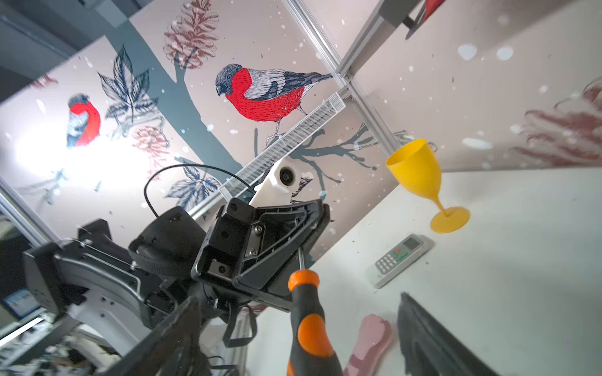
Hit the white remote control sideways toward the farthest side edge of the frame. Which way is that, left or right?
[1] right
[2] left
2
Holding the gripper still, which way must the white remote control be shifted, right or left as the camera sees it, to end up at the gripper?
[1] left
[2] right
1
